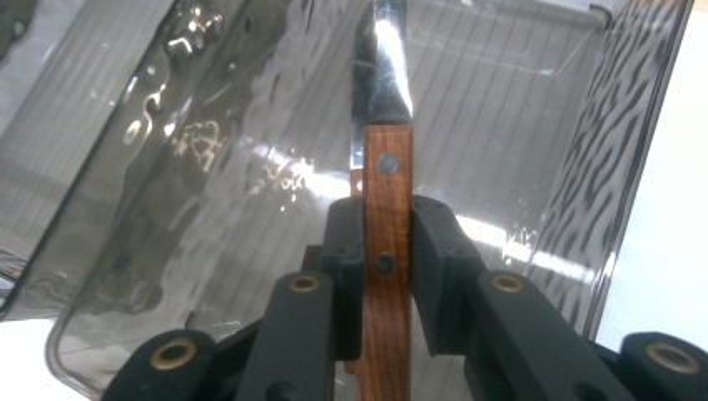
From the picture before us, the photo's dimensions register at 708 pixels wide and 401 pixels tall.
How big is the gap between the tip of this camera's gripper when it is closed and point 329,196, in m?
0.091

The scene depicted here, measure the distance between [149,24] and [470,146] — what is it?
22.5 cm

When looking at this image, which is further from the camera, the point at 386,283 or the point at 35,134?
the point at 35,134

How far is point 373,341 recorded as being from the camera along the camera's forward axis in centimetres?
8.6

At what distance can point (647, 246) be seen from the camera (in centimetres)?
17.7

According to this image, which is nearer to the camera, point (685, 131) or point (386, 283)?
point (386, 283)

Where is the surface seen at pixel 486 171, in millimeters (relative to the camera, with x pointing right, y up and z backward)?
(71, 16, -194)

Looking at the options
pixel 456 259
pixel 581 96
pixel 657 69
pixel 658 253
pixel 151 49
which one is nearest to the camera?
pixel 456 259

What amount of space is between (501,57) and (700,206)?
12.5cm

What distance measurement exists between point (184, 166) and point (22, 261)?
0.152 m

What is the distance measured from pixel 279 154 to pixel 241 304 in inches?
3.34

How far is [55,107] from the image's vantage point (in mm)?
236

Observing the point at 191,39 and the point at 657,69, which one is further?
the point at 191,39

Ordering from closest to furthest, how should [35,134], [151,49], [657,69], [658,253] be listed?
[657,69], [151,49], [658,253], [35,134]

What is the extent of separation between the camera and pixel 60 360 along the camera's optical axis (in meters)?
0.119

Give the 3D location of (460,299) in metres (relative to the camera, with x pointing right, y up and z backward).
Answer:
(0.021, -0.019, -0.071)

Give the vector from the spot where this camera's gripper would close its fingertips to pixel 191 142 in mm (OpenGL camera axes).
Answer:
(-73, 29, -31)

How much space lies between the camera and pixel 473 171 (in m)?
0.195

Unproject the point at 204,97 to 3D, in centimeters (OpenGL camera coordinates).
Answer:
(-5.8, 4.0, -14.2)

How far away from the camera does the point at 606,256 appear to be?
4.21 inches

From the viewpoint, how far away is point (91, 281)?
0.122 m

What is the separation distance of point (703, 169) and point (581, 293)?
0.446 feet

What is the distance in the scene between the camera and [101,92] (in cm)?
23.5

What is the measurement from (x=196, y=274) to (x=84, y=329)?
6.0cm

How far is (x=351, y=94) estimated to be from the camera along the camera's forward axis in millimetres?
213

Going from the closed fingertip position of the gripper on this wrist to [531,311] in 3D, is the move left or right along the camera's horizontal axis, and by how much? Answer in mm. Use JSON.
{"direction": "right", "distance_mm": 21}

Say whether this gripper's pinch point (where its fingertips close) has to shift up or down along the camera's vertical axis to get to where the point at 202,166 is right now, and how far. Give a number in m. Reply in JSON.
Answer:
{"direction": "up", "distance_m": 0.021}
